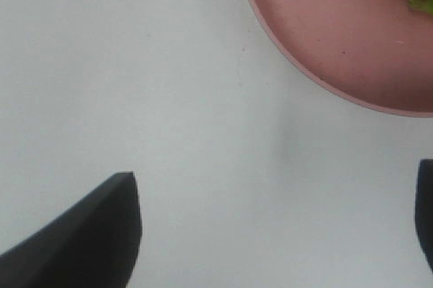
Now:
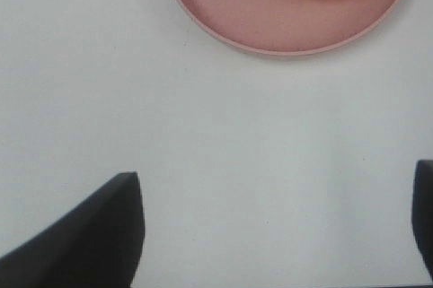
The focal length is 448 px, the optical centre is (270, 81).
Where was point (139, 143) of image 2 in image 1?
[172, 177]
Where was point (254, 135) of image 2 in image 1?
[321, 193]
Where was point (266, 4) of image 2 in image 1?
[365, 18]
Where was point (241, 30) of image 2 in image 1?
[326, 50]
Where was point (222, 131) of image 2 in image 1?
[280, 181]
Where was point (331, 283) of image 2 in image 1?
out of view
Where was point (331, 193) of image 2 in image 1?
[404, 283]
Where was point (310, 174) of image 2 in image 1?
[383, 256]
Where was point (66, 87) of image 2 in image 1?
[80, 84]
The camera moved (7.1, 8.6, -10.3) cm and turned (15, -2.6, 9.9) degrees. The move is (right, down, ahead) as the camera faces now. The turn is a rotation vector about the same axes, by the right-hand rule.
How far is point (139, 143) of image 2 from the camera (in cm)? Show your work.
Same point in image 1: (172, 177)
Lens distortion: small
Corrected for the turn = (172, 177) rotated by (-15, 2.6, -9.9) degrees = (215, 324)
Parallax in y = 324 − 143 = 181 px
Pixels from centre = 324 − 81 = 243 px
Depth = (focal length × move down − pixels from centre × move ahead) ÷ parallax = (448 × 8.6 − 243 × (-10.3)) ÷ 181 = (3852.8 − (-2502.9)) ÷ 181 = 6355.7 ÷ 181 = 35.1 cm
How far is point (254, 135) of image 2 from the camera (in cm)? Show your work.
Same point in image 1: (321, 193)
Lens distortion: small
Corrected for the turn = (321, 193) rotated by (-15, 2.6, -9.9) degrees = (380, 316)
Parallax in y = 316 − 135 = 181 px
Pixels from centre = 316 − 81 = 235 px
Depth = (focal length × move down − pixels from centre × move ahead) ÷ parallax = (448 × 8.6 − 235 × (-10.3)) ÷ 181 = (3852.8 − (-2420.5)) ÷ 181 = 6273.3 ÷ 181 = 34.7 cm
